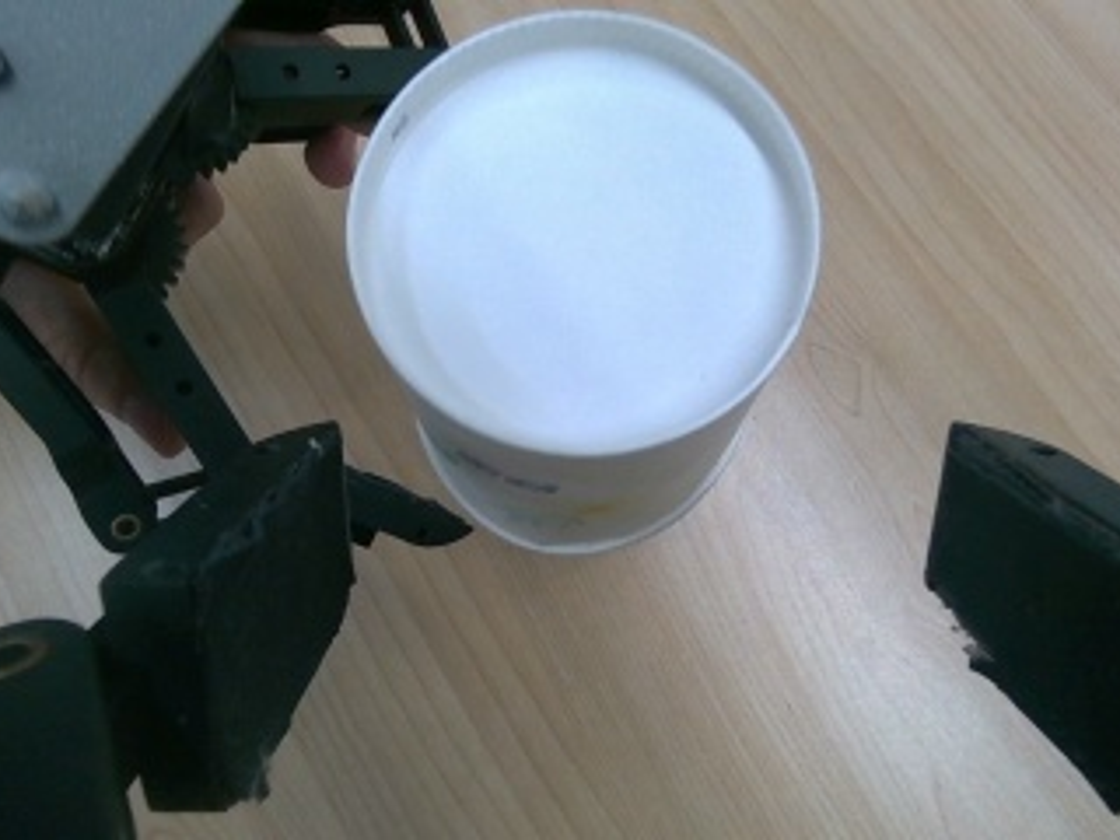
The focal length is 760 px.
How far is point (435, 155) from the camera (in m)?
0.107
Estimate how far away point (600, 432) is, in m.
0.101
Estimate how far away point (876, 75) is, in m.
0.298
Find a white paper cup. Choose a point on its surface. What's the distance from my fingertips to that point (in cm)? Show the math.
Where the fingertips would meet: at (632, 463), depth ≈ 11.2 cm
White paper cup: at (586, 211), depth ≈ 10.7 cm
Ahead = object depth - fingertip depth = 10.7 - 11.2 = -0.5 cm
Right of the fingertips ≈ -0.7 cm
Down from the fingertips ≈ -3.6 cm
Distance = √(ahead² + right² + down²) = √((-0.5)² + (-0.7)² + (-3.6)²) = 3.7 cm
